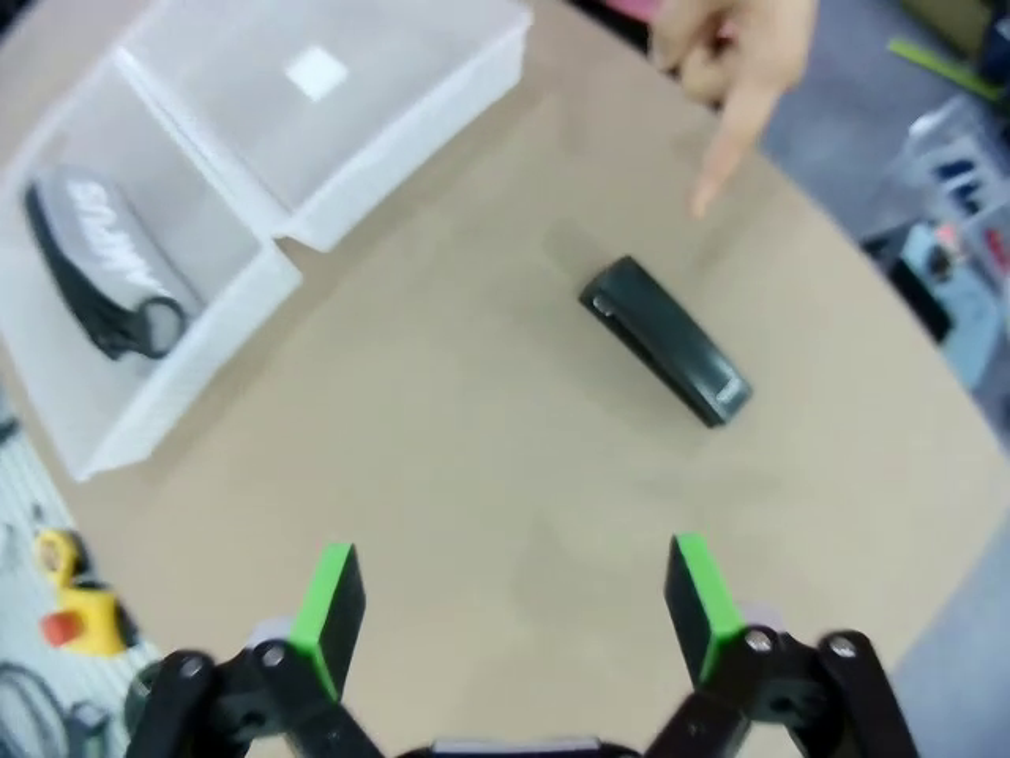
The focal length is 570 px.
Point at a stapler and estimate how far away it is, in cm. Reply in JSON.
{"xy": [663, 340], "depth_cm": 30.9}
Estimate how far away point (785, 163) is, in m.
1.281
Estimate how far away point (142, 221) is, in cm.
39.3
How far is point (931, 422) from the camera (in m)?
0.334
